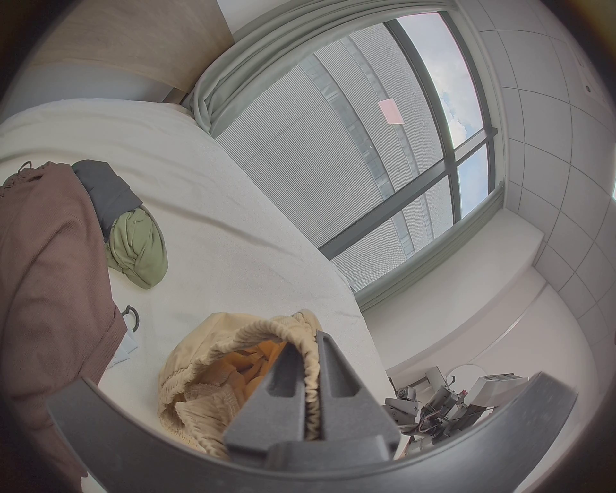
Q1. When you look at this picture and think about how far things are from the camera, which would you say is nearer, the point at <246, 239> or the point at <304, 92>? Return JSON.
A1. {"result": "point at <246, 239>"}

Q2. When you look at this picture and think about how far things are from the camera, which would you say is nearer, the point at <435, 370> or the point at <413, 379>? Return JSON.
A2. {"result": "point at <435, 370>"}

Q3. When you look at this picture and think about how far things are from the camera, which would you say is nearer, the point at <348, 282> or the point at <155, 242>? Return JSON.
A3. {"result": "point at <155, 242>"}

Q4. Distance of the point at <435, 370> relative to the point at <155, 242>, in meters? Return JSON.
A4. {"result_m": 2.62}

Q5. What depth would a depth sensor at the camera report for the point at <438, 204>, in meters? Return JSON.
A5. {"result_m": 1.46}

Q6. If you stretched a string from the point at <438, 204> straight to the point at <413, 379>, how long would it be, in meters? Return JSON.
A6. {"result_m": 2.26}

